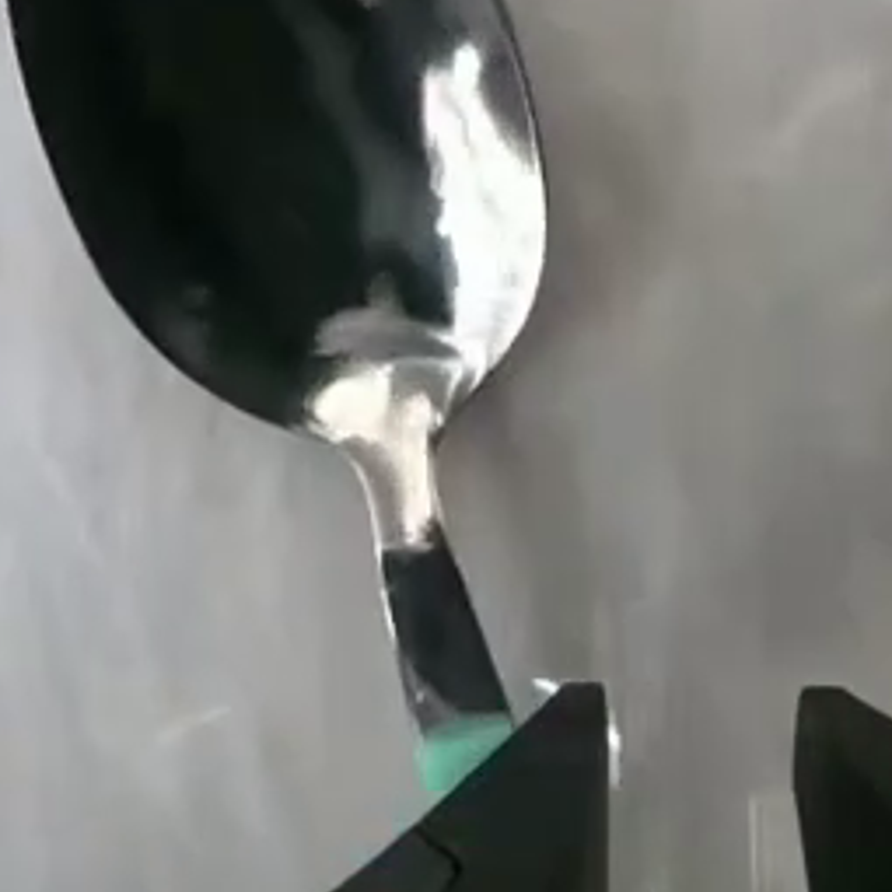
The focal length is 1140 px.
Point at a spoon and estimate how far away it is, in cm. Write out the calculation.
Location: (271, 71)
Endpoints: (172, 361), (544, 237)
Apparent size = √((544 − 172)² + (361 − 237)²) = 392 px
Physical size ≈ 3.3 cm
Depth = focal length × physical size / apparent size = 1140 × 3.3 / 392 = 9.6 cm
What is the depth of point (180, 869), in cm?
12.9
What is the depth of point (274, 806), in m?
0.13
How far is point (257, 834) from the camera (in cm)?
12.8
